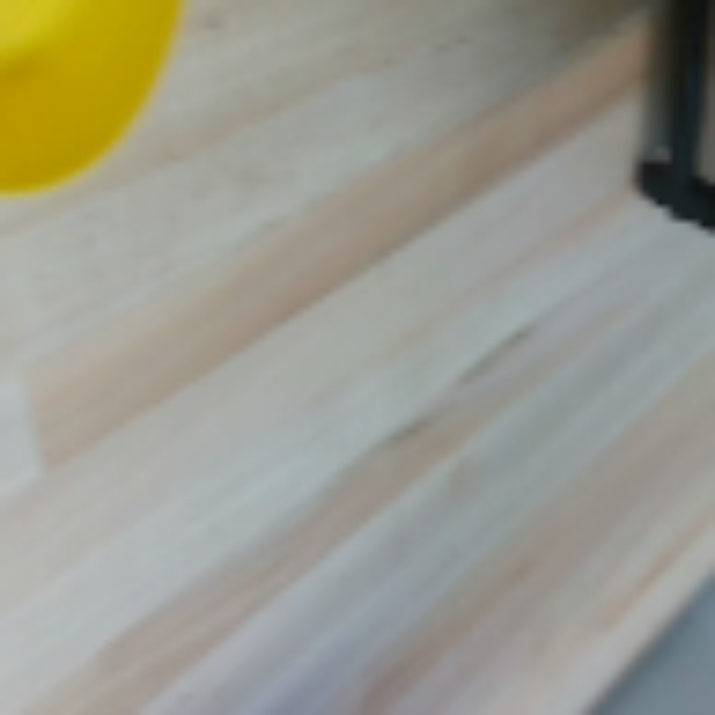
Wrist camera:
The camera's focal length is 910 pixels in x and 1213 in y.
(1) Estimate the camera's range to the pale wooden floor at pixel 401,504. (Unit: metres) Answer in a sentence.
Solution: The distance from the camera to the pale wooden floor at pixel 401,504 is 0.509 metres.
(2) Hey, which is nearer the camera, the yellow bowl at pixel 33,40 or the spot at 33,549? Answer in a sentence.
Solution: From the camera's viewpoint, the closer of the yellow bowl at pixel 33,40 and the spot at 33,549 is the yellow bowl at pixel 33,40.
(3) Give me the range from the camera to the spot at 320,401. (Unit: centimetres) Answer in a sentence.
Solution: The z-distance from the camera to the spot at 320,401 is 44.7 centimetres.
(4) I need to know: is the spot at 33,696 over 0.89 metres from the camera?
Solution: No
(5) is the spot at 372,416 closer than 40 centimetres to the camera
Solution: No
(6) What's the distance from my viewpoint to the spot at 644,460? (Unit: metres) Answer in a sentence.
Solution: The distance from the camera to the spot at 644,460 is 0.676 metres.
